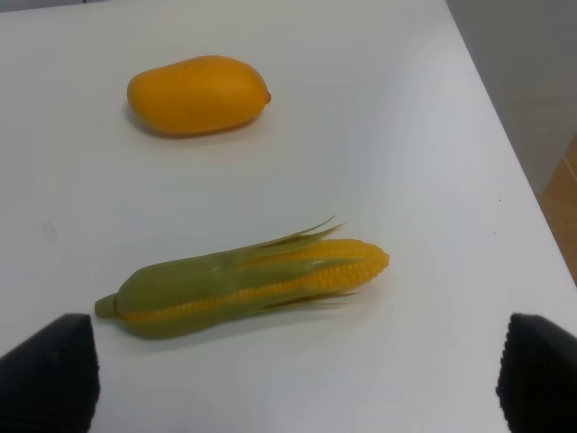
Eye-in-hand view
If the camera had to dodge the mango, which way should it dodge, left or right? right
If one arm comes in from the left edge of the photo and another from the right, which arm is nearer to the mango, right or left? left
